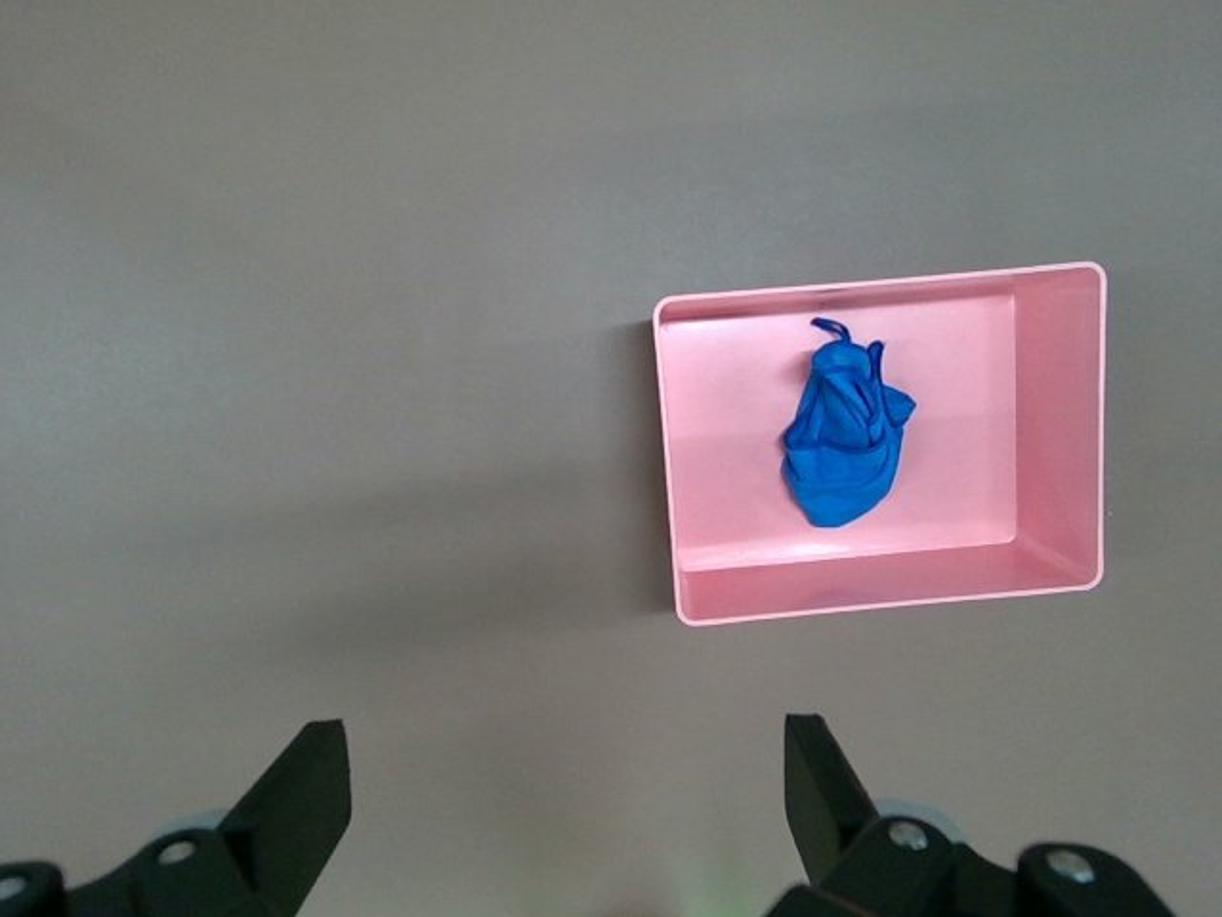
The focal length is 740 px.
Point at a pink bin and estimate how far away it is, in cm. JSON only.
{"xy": [1064, 440], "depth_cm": 58.1}
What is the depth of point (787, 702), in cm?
66.9
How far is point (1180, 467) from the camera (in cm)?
63.8
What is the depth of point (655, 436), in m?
0.63
